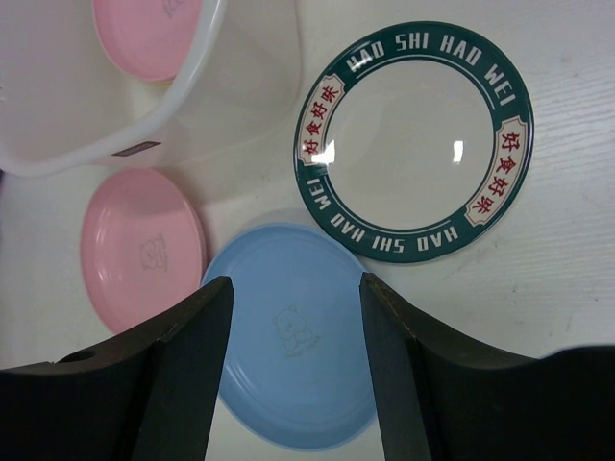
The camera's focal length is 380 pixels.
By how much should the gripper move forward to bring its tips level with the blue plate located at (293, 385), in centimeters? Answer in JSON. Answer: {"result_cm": 4}
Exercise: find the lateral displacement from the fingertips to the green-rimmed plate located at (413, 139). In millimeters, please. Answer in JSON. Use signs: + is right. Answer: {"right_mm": 87}
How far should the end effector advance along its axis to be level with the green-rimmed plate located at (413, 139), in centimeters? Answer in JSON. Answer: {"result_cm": 16}
